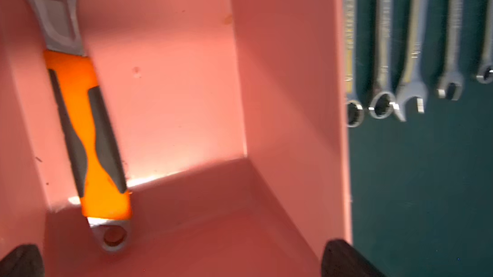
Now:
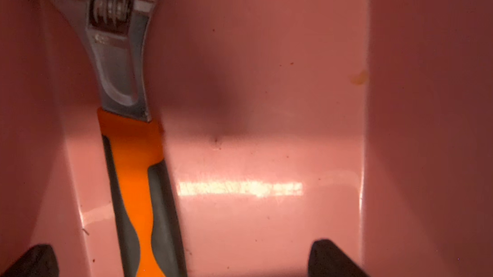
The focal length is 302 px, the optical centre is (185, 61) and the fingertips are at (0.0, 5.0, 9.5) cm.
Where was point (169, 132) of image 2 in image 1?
[99, 66]
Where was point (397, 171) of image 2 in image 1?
[273, 70]
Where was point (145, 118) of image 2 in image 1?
[82, 54]
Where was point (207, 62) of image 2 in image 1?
[123, 11]
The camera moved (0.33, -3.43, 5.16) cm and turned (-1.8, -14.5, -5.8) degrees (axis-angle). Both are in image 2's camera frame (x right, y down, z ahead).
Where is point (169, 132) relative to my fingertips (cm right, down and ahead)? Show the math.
Same point in image 1: (99, 66)
Lens distortion: small
Corrected for the turn = (99, 66) rotated by (1.8, 14.5, 5.8) degrees = (178, 52)
Disparity in y = 52 - 132 = -80 px
Pixels from centre = 52 - 61 = -9 px
Depth = (focal length · move down - pixels from centre · move ahead) / disparity = (302 · (-3.43) - (-9) · 5.16) / (-80) = (-1035.86 - (-46.44)) / (-80) = -989.42 / (-80) = 12.4 cm
Right of the camera ≈ -0.6 cm
Down from the camera ≈ 2.7 cm
From the fingertips = (right, down, depth) - fingertips = (-0.6, 2.7, 12.4) - (0.0, 5.0, 9.5) = (-0.6, -2.3, 2.9) cm
Is that point where the fingertips would close? no
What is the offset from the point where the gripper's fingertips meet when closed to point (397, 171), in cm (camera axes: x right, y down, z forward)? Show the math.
Same point in image 1: (273, 70)
Lens distortion: small
Corrected for the turn = (273, 70) rotated by (1.8, 14.5, 5.8) degrees = (363, 75)
Disparity in y = 75 - 171 = -96 px
Pixels from centre = 75 - 61 = 14 px
Depth = (focal length · move down - pixels from centre · move ahead) / disparity = (302 · (-3.43) - 14 · 5.16) / (-96) = (-1035.86 - 72.24) / (-96) = -1108.1 / (-96) = 11.5 cm
Right of the camera ≈ 8.1 cm
Down from the camera ≈ 3.9 cm
From the fingertips = (right, down, depth) - fingertips = (8.1, 3.9, 11.5) - (0.0, 5.0, 9.5) = (8.1, -1.1, 2.0) cm
Is that point where the fingertips would close? no
